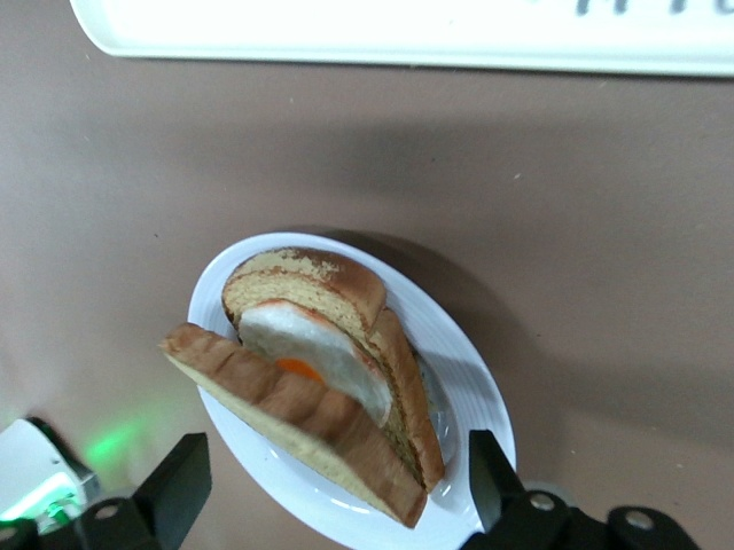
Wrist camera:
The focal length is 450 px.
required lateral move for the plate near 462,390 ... Right
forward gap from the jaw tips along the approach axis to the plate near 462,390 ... 4.1 centimetres
